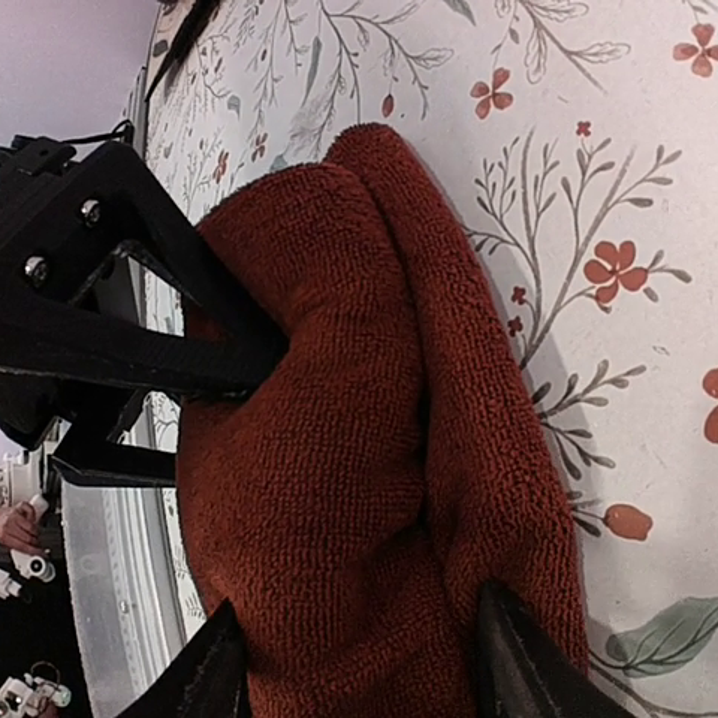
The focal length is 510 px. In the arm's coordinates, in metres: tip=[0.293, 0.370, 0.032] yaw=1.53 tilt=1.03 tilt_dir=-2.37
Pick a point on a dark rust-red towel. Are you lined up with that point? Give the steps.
Dark rust-red towel: pixel (382, 479)
Where the gripper would land, going straight down: (366, 615)
Error right in the picture ≈ 0.002 m
Error up in the picture ≈ 0.028 m
Picture right, in the arm's axes = (cos(yaw), sin(yaw)) = (cos(1.53), sin(1.53)) = (0.041, 0.999)
Picture up, in the arm's axes = (-sin(yaw), cos(yaw)) = (-0.999, 0.041)
Move = error right × picture right + error up × picture up = 0.002 × (0.041, 0.999) + 0.028 × (-0.999, 0.041) = (-0.028, 0.003) m
Target = tip + move = (0.293, 0.370) + (-0.028, 0.003) = (0.265, 0.373) m
Length of the move = √((-0.028)² + 0.003²) = 0.028 m
Lined up (within 0.02 m)? 0.028 ≥ 0.02, so no
